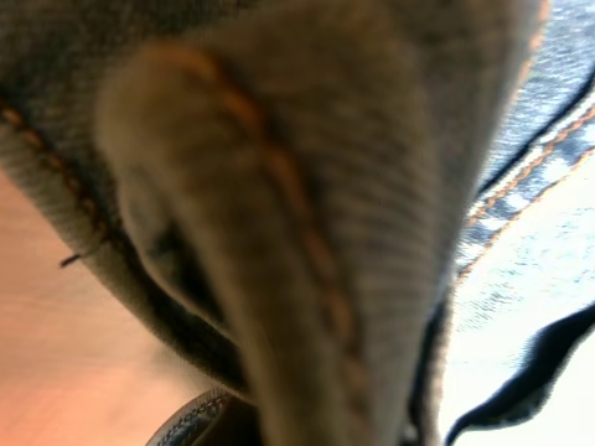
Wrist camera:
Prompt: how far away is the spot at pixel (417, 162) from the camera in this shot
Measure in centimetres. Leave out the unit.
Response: 9.5

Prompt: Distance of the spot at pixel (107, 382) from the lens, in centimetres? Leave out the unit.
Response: 12.5

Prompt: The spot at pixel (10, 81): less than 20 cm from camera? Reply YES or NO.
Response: YES

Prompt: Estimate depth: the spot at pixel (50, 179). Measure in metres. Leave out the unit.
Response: 0.084

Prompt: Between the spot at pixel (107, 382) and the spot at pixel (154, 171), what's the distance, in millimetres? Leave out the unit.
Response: 79

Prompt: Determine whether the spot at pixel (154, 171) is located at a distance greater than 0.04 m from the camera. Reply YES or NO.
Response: YES

